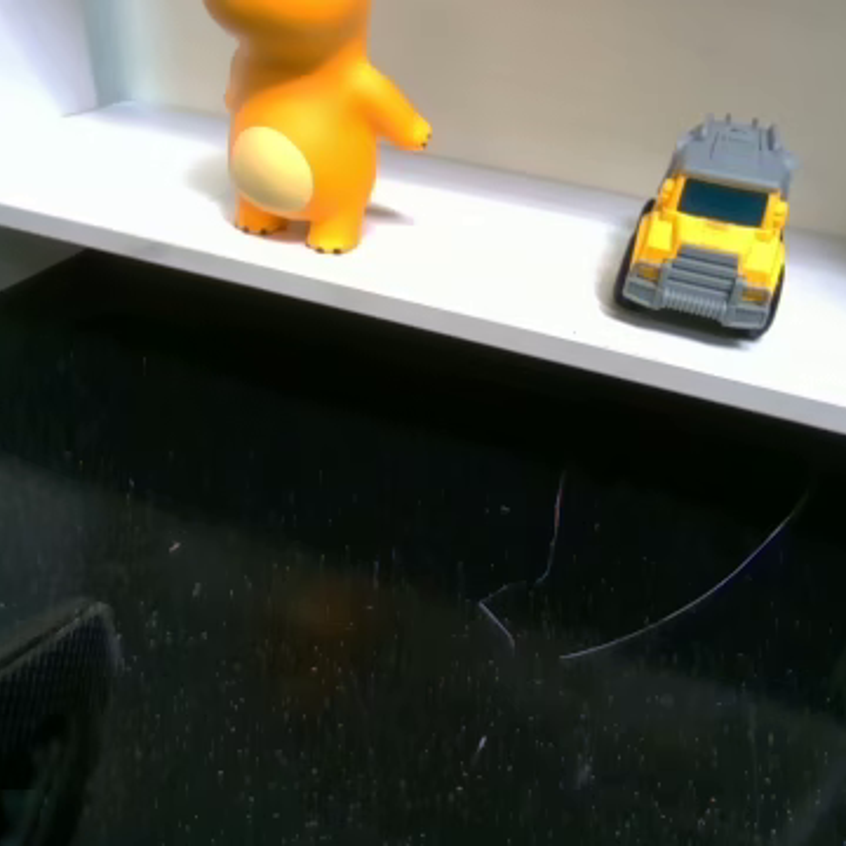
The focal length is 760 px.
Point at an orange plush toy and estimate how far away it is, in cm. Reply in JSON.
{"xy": [313, 102], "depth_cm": 30.9}
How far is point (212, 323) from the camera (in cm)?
47.0
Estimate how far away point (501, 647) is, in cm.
28.5
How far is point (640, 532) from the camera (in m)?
0.344
